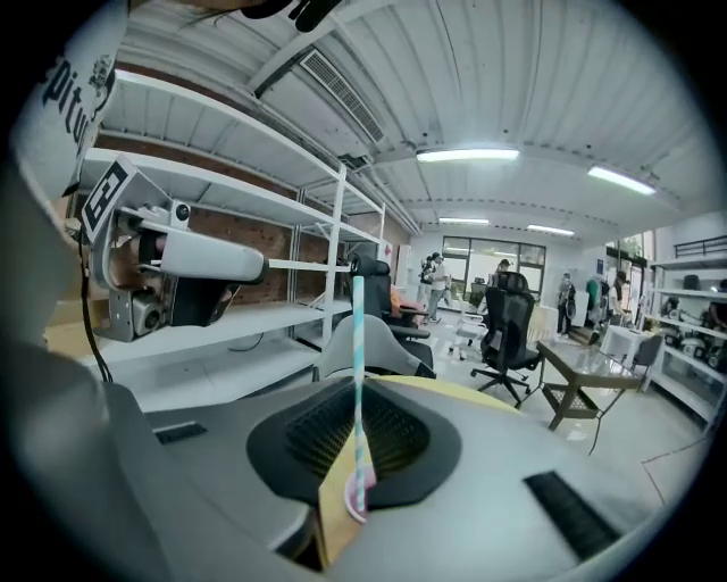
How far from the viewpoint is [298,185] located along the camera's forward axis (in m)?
1.502

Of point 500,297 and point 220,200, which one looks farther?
point 500,297

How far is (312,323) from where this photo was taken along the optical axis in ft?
6.787

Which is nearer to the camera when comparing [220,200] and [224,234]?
[220,200]

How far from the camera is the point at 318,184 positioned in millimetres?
1483

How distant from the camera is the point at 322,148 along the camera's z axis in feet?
5.044

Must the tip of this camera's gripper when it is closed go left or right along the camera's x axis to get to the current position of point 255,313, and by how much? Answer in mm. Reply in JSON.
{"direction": "left", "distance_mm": 835}

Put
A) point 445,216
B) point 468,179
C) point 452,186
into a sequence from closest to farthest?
point 468,179
point 452,186
point 445,216

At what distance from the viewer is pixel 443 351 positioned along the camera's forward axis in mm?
2110

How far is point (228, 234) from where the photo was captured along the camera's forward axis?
1154 millimetres

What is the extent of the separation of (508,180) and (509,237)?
2.241 meters

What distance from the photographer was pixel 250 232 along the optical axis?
130.6cm

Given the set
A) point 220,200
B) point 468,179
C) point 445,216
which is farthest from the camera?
point 445,216

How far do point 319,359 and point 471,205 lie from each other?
12.936 ft

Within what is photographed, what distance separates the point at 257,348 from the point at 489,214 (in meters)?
4.750

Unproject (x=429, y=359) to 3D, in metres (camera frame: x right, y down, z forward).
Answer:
(0.469, 0.509, 1.124)

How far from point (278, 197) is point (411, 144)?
151.5cm

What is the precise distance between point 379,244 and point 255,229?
1.467 m

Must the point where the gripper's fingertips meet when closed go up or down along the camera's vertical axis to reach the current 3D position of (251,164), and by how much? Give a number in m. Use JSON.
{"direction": "up", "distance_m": 1.051}

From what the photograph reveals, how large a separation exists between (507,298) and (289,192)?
2.202 metres

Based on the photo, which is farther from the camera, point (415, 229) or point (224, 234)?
point (415, 229)

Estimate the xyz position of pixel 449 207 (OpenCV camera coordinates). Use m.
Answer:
(1.824, -1.732, 3.251)

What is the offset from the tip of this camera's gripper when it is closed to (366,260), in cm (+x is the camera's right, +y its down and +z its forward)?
(2.3, -24.4, 107.3)

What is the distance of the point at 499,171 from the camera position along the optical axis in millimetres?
1893

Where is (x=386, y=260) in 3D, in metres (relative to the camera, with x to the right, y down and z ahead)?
(0.338, -0.408, 2.511)

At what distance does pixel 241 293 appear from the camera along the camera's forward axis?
4.372 feet

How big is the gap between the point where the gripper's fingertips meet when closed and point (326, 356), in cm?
64.9
